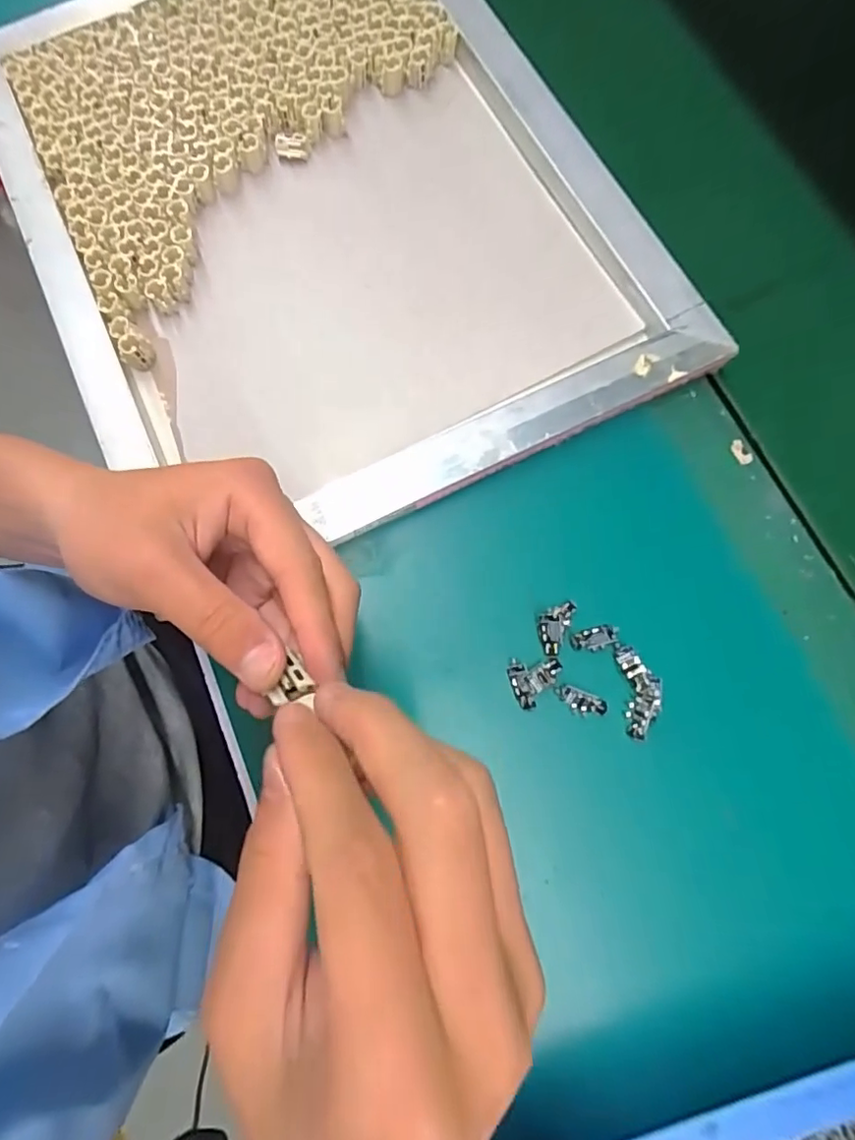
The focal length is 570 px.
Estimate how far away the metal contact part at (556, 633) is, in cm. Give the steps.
Edge pixels: (569, 601), (547, 658)
Physical span ≈ 3.4 cm
Span in the image = √((569 − 547)² + (658 − 601)²) = 61 px
Depth = focal length × physical span ÷ span in the image = 570 × 3.4 ÷ 61 = 31.8 cm
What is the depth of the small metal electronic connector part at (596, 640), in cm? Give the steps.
Edge pixels: (570, 644), (617, 635)
Physical span ≈ 2.7 cm
Span in the image = √((617 − 570)² + (644 − 635)²) = 48 px
Depth = focal length × physical span ÷ span in the image = 570 × 2.7 ÷ 48 = 32.1 cm
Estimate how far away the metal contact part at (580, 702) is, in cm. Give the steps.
Edge pixels: (554, 692), (607, 712)
Physical span ≈ 3.0 cm
Span in the image = √((607 − 554)² + (712 − 692)²) = 57 px
Depth = focal length × physical span ÷ span in the image = 570 × 3.0 ÷ 57 = 30.0 cm
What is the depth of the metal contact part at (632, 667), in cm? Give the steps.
Edge pixels: (618, 641), (646, 700)
Physical span ≈ 3.6 cm
Span in the image = √((646 − 618)² + (700 − 641)²) = 65 px
Depth = focal length × physical span ÷ span in the image = 570 × 3.6 ÷ 65 = 31.6 cm
